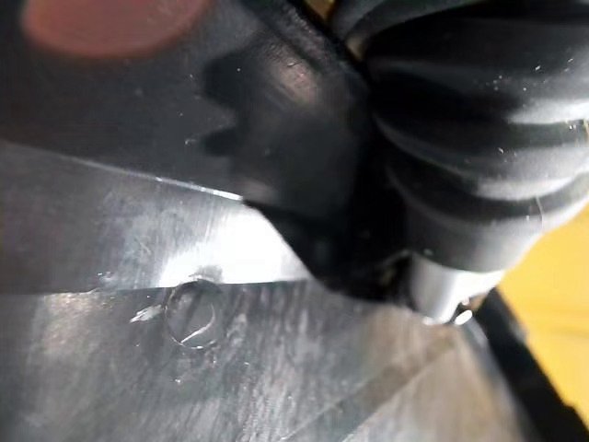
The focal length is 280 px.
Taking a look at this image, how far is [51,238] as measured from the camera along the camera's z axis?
0.087 metres

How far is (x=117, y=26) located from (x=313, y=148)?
0.050m

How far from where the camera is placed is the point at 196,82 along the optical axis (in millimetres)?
55

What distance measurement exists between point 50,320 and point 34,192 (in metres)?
0.050

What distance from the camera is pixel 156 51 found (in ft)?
0.162

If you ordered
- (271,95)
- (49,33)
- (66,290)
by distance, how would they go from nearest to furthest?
(49,33) → (271,95) → (66,290)

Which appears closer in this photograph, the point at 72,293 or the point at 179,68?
the point at 179,68

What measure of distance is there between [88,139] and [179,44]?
0.078 feet

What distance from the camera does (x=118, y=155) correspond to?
0.054 metres

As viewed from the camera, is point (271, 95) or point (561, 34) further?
point (271, 95)

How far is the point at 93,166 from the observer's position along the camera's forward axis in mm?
53

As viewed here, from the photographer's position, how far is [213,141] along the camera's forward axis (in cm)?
6.2

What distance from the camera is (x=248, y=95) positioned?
0.061m

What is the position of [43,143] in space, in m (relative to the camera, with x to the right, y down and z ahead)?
(-0.047, -0.016, 0.051)

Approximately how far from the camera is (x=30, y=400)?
82 mm

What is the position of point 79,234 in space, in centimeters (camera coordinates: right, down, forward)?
(-7.1, 0.1, 8.9)

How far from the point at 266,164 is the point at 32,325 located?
0.090 meters

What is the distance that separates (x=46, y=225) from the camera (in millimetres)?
86

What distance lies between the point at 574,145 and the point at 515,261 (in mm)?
30

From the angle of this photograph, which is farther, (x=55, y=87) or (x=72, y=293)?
(x=72, y=293)

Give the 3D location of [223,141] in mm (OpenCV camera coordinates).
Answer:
(-18, -20, 64)

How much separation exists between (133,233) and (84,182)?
0.013 metres

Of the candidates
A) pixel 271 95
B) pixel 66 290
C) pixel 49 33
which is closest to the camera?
pixel 49 33
